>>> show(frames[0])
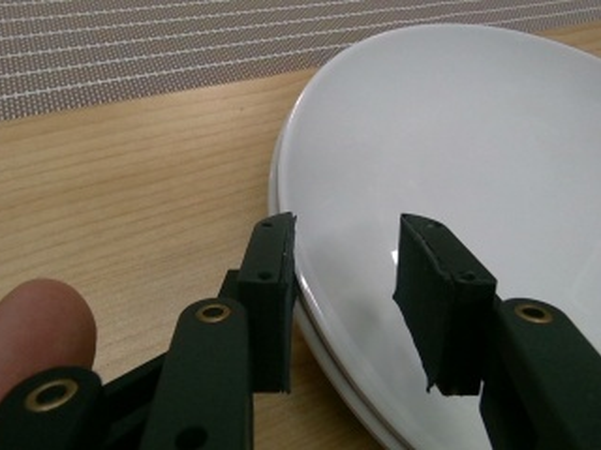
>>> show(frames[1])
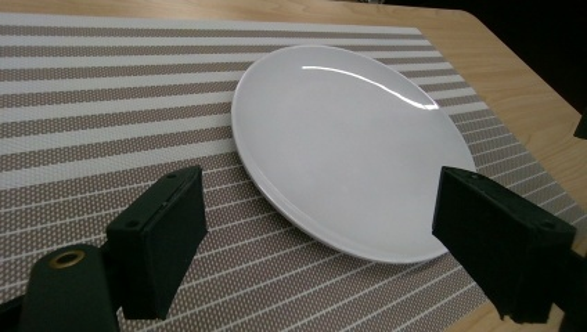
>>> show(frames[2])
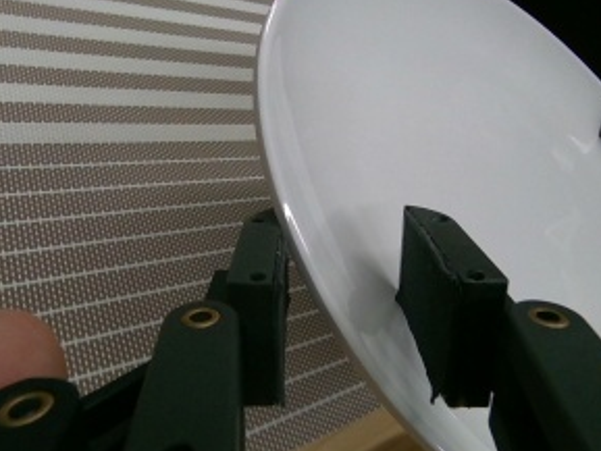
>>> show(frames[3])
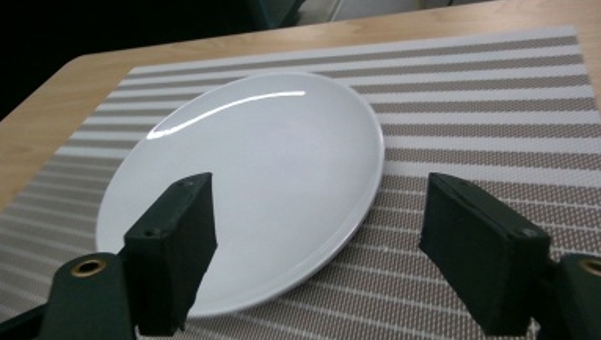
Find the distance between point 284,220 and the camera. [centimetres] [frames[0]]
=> Approximately 9.7 cm.
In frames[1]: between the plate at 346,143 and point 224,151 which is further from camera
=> The plate at 346,143 is further.
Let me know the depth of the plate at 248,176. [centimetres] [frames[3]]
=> 24.4 cm, roughly.
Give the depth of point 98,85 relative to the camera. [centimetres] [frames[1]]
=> 20.3 cm or so.
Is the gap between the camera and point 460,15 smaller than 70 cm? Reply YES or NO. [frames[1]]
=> YES.
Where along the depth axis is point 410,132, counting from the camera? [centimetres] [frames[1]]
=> It's roughly 26.9 cm from the lens.
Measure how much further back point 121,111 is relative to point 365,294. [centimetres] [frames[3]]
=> by 19.4 cm
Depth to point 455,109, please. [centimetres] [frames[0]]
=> 18.2 cm from the camera.
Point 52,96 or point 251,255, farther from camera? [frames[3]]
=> Point 52,96, it's more distant.
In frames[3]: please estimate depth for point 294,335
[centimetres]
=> Approximately 16.5 cm.
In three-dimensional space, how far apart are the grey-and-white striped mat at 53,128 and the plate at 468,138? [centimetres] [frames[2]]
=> Roughly 18.1 cm.
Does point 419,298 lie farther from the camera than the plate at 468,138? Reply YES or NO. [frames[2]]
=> NO.
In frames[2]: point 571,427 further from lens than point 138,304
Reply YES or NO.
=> NO.
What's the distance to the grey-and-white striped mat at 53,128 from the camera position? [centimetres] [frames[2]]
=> Maybe 20.1 cm.
